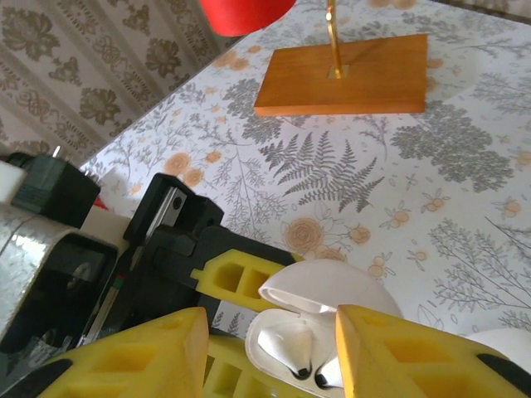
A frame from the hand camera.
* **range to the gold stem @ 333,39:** 38cm
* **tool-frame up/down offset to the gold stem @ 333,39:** up: 8cm
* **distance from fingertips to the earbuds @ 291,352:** 2cm
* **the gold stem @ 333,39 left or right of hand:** right
